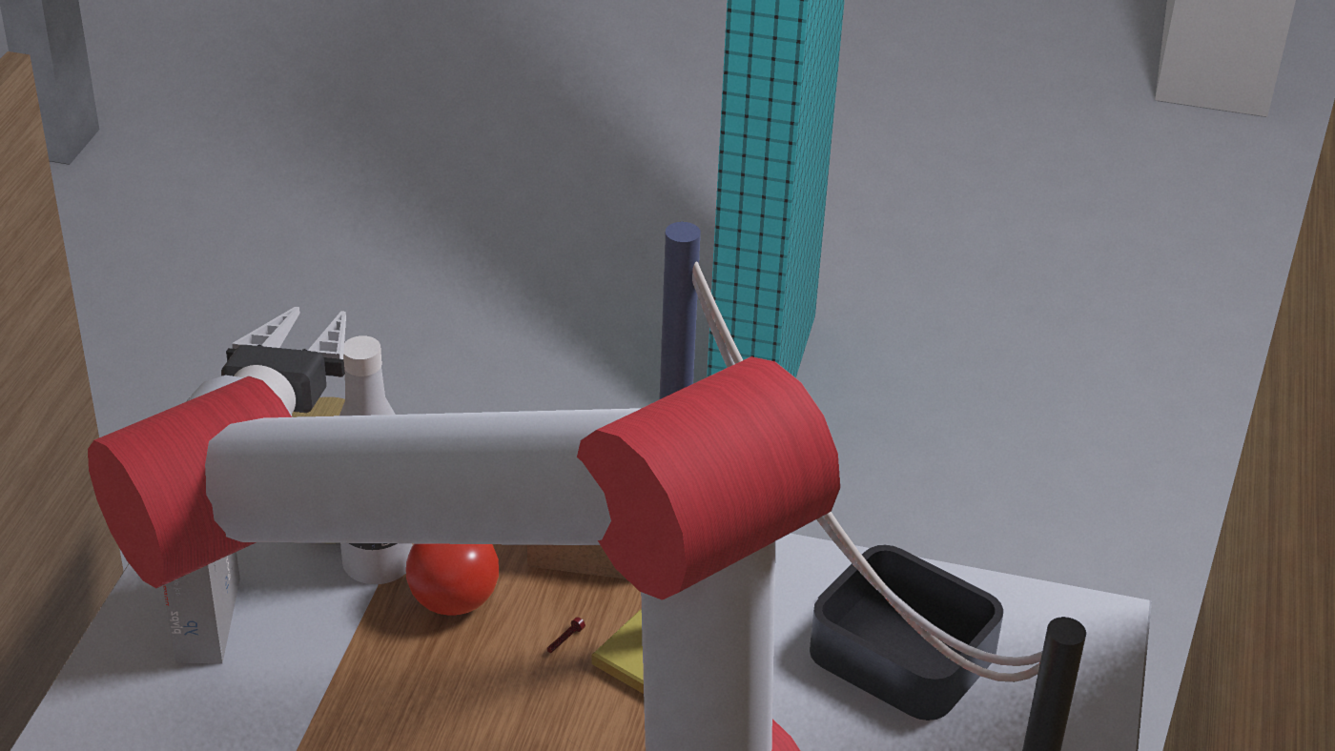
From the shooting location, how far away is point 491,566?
5.733 ft

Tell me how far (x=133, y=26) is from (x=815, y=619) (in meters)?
2.818

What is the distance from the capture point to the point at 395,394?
10.801 ft

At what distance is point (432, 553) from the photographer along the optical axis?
1734mm

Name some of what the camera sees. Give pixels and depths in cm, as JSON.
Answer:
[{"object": "tray", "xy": [890, 645], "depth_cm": 175.8}]

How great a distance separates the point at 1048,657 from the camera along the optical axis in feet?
4.806

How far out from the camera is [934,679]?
5.476 feet

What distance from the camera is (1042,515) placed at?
3.121m

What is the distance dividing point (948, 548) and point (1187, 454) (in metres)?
0.445

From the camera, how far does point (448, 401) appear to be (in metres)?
3.282

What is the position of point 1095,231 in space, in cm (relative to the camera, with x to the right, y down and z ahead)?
(74.1, -25.0, 369.2)

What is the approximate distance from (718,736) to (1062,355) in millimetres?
2216

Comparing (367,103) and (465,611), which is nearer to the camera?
(465,611)

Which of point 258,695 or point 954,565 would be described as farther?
point 954,565

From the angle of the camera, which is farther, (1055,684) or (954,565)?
(954,565)

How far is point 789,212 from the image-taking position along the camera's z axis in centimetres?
291.8

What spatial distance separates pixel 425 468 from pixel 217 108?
9.121 ft

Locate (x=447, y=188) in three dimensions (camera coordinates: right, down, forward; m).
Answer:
(-0.385, -0.328, 3.735)
